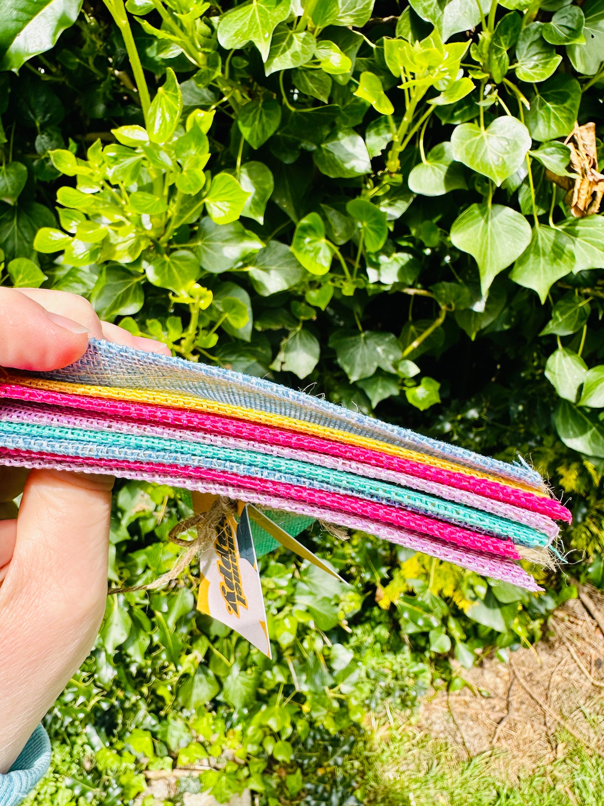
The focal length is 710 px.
[INFO] the ivy leaf near (x=491, y=238)_width: 5.1 cm
[INFO] the ivy leaf near (x=491, y=238) depth (from camera): 48.0 cm
